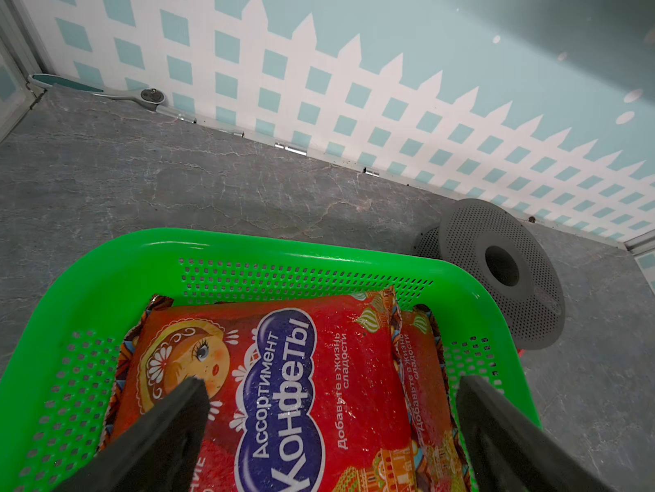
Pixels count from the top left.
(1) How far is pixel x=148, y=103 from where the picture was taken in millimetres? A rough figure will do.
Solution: 385
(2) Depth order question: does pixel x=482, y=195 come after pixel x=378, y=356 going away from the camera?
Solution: yes
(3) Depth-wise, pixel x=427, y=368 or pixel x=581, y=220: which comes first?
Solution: pixel x=427, y=368
